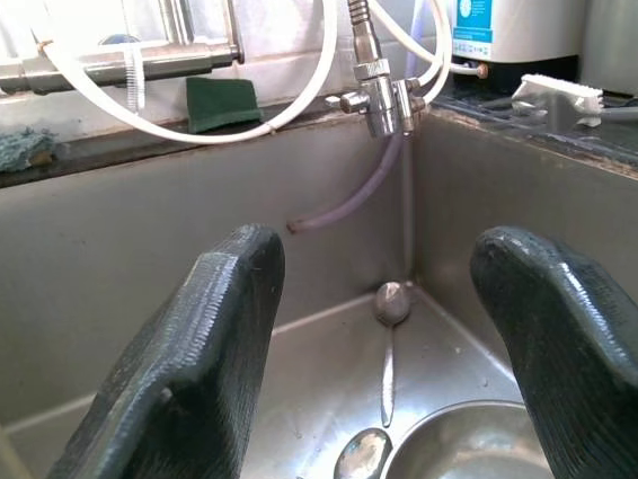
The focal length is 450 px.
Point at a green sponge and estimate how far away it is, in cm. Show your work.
Pixel: (218, 101)
Endpoints: (187, 105), (256, 101)
Apparent span = √((256 − 187)² + (105 − 101)²) = 69 px
True span ≈ 6.1 cm
Distance = focal length × true span / apparent span = 450 × 6.1 / 69 = 39.8 cm
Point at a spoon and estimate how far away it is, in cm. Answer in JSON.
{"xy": [390, 309], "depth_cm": 48.3}
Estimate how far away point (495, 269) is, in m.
0.093
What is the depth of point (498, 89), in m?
0.429
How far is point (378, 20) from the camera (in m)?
0.409
